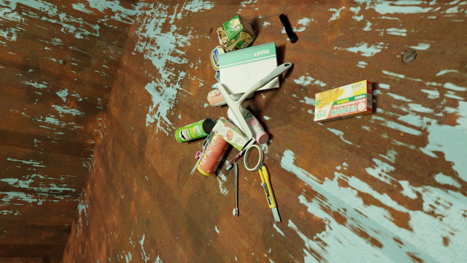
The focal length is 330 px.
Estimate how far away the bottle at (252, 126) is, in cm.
111.7
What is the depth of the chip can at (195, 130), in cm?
140.7
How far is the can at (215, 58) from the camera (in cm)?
134.0
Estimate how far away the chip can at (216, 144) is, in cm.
123.5
